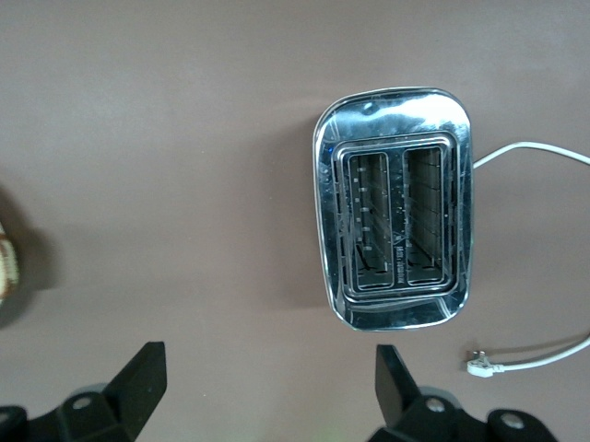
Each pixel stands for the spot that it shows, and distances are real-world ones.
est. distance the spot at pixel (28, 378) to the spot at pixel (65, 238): 0.282 meters
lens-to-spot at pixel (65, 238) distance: 0.559 meters
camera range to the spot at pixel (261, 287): 0.570 meters
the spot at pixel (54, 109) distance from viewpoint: 0.510 meters
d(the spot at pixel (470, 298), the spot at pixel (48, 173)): 0.682 meters
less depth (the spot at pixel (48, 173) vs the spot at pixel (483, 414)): The spot at pixel (48, 173)
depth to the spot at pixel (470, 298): 0.565 meters
